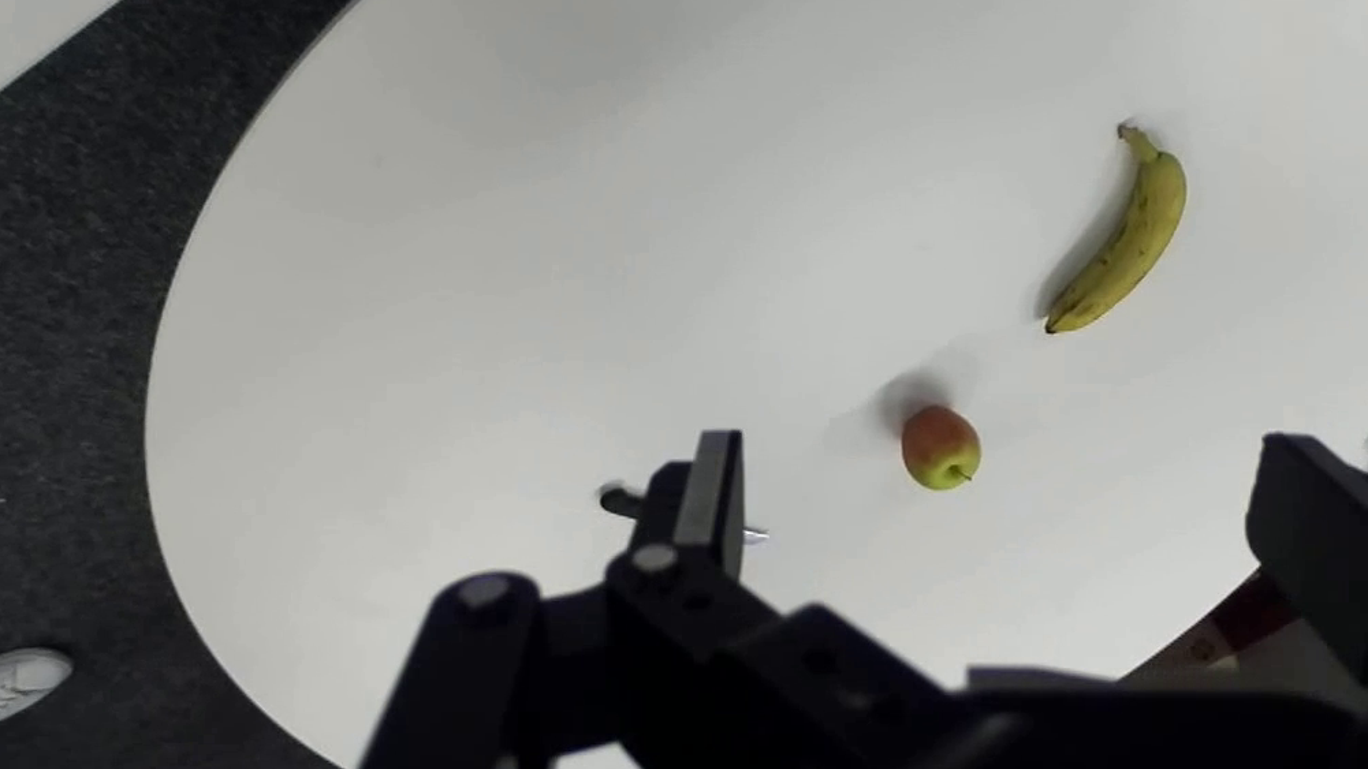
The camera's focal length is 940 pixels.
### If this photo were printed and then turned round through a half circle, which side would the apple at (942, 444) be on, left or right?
left

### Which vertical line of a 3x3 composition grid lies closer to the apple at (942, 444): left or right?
right

